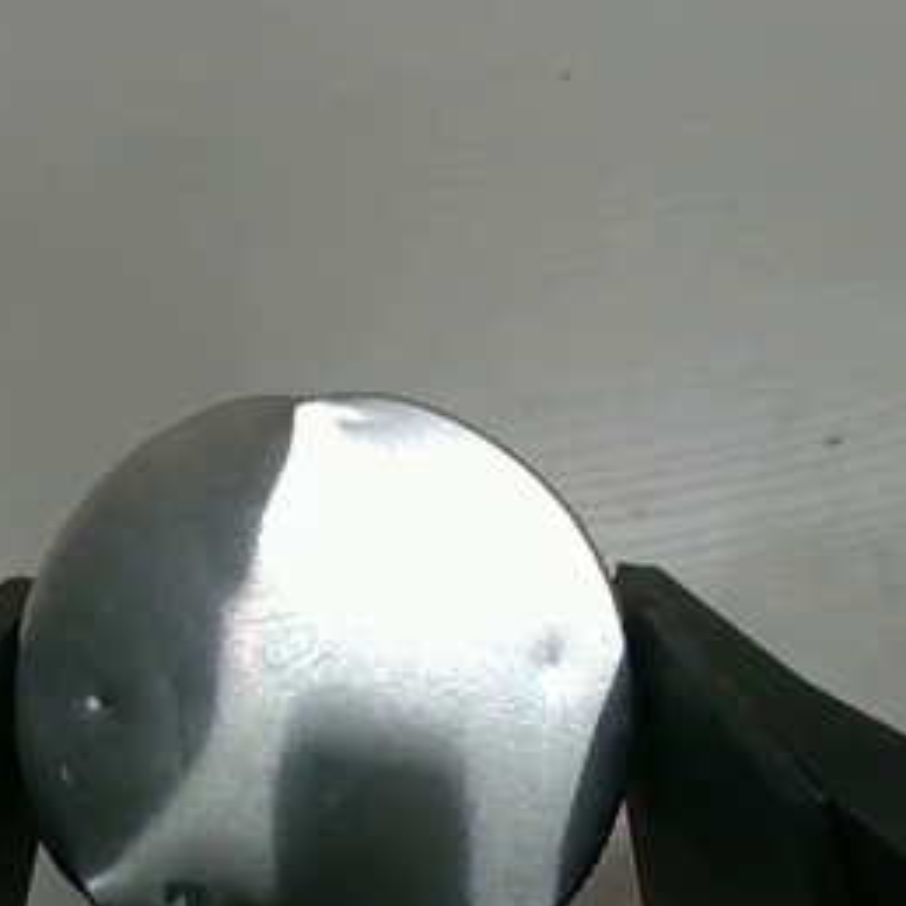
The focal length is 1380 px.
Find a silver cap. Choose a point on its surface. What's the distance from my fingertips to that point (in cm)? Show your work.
Where the fingertips would meet: at (334, 607), depth ≈ 14.9 cm
Silver cap: at (323, 694), depth ≈ 12.6 cm
Forward = object depth − fingertip depth = 12.6 − 14.9 = -2.3 cm
Right of the fingertips ≈ 0.0 cm
Down from the fingertips ≈ 0.5 cm
Straight-line distance = √(forward² + right² + down²) = √((-2.3)² + 0.0² + 0.5²) = 2.4 cm
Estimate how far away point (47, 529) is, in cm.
31.3
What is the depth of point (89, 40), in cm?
34.1
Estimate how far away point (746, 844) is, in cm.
9.4
